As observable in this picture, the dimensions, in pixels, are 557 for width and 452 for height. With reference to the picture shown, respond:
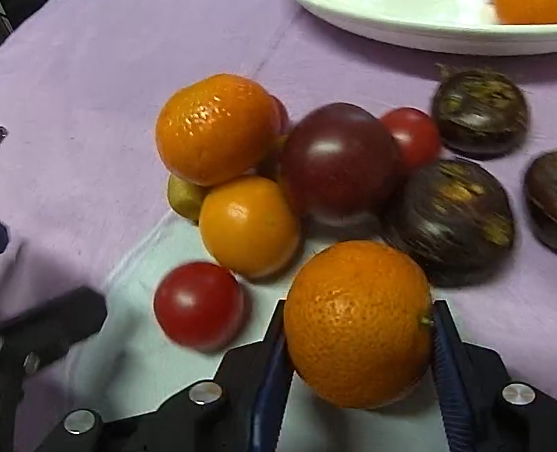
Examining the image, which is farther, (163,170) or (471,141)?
(163,170)

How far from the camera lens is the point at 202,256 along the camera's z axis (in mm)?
171

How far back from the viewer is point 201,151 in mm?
130

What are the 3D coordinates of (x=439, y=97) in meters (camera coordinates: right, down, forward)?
(0.064, -0.053, 0.161)

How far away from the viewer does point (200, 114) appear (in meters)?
0.131

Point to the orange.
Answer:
(360, 323)

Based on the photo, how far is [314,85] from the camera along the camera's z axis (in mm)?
209

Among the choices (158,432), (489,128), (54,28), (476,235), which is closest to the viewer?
(158,432)

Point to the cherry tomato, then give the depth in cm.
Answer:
(199,304), 13.4 cm

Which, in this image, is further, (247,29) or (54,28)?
(54,28)

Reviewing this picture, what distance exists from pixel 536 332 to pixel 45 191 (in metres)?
0.254

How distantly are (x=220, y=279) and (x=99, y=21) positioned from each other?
331 millimetres

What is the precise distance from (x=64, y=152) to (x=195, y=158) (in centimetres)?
16.1

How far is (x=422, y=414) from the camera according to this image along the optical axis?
0.379 feet

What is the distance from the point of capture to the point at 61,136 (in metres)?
0.257

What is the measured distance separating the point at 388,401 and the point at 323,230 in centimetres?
7.5

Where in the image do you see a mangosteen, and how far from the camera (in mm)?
(456, 221), 122 mm

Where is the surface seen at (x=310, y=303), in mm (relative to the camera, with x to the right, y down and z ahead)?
(7, 18, 101)

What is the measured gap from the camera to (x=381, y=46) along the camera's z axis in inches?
8.43

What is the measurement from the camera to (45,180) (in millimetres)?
236
